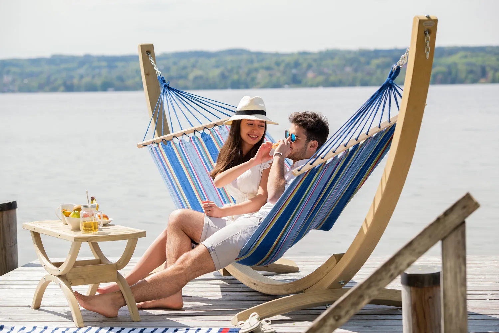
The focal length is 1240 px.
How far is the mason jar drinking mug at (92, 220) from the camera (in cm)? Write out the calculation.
Edges: (91, 204), (91, 234)
Real span ≈ 13.9 cm
Span in the image = 234 - 204 = 30 px
Distance from the camera = focal length · real span / span in the image = 1240 · 13.9 / 30 = 574.5 cm
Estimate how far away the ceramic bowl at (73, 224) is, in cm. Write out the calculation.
Edges: (65, 220), (80, 220)
Real span ≈ 7.3 cm
Span in the image = 80 - 65 = 15 px
Distance from the camera = focal length · real span / span in the image = 1240 · 7.3 / 15 = 603.5 cm
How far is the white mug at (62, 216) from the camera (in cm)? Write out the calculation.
Edges: (72, 203), (63, 224)
Real span ≈ 11.5 cm
Span in the image = √((72 - 63)² + (224 - 203)²) = 23 px
Distance from the camera = focal length · real span / span in the image = 1240 · 11.5 / 23 = 620.0 cm
